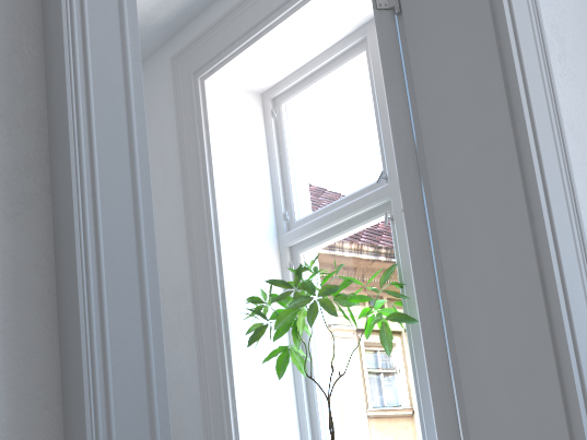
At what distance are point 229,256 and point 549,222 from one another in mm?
2299

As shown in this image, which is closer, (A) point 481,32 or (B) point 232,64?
(A) point 481,32

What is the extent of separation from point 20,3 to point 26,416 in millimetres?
480

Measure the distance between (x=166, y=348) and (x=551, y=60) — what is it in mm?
2507

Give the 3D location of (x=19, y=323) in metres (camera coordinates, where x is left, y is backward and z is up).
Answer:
(0.29, -1.01, -0.11)

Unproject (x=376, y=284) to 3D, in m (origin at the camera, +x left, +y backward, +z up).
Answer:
(-0.31, -3.58, -0.24)

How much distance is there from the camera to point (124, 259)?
41.9 inches

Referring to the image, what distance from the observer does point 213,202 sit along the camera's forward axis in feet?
12.6

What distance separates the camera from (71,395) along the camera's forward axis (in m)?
1.00

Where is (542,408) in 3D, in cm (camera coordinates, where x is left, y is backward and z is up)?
(-40, -155, -31)

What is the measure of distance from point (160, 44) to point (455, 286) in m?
2.82

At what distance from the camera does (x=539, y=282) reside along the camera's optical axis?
5.19ft

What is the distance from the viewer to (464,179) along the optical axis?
5.70 ft

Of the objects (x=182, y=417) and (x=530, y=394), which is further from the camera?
(x=182, y=417)

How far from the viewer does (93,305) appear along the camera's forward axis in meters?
1.02

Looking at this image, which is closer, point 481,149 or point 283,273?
point 481,149

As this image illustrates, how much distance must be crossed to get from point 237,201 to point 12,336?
2919 millimetres

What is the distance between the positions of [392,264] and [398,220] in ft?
0.55

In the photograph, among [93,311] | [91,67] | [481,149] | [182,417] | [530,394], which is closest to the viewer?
[93,311]

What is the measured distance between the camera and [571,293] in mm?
1580

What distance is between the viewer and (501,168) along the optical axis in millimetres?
1673

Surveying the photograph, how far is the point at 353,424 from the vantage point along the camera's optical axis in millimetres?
3596

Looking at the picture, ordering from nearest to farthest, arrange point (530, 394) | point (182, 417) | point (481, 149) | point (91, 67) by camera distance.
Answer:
point (91, 67), point (530, 394), point (481, 149), point (182, 417)
